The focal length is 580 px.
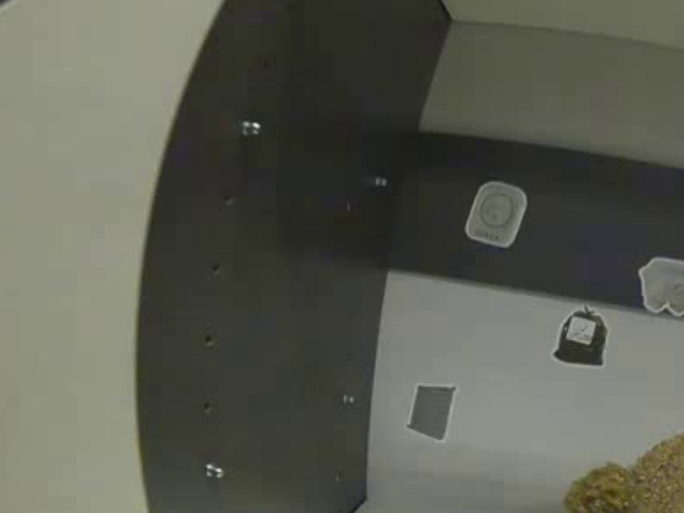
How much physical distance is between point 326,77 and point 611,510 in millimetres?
261

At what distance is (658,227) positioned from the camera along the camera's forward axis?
0.363 metres

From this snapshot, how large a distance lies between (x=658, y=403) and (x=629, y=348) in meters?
0.055

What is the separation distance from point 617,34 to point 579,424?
34.9 cm

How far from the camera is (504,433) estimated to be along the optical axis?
41.1 centimetres

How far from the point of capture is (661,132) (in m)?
0.363

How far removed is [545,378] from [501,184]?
17.1 centimetres

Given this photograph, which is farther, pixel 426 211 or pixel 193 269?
pixel 426 211

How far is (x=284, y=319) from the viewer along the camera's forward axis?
1.003ft

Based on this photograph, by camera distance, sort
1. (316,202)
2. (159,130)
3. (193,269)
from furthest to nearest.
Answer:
(316,202)
(193,269)
(159,130)

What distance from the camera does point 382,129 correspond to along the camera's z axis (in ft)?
1.241

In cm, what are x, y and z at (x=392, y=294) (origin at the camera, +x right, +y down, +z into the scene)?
(4.0, 3.4, 44.9)

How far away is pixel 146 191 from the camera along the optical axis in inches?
6.71

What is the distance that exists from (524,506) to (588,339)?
0.555 feet

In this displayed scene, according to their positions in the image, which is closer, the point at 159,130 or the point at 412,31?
the point at 159,130

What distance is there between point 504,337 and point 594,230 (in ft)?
0.372

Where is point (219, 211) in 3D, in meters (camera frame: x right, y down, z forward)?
(-0.053, -0.022, 0.239)

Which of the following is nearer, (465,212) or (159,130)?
(159,130)

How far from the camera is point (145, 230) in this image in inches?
6.80

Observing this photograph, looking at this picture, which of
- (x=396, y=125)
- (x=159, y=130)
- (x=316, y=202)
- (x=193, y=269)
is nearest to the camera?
(x=159, y=130)

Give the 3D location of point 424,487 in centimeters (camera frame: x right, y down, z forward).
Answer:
(5.7, 21.5, 43.9)

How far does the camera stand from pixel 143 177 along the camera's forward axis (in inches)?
6.59

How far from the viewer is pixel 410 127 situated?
1.386 ft
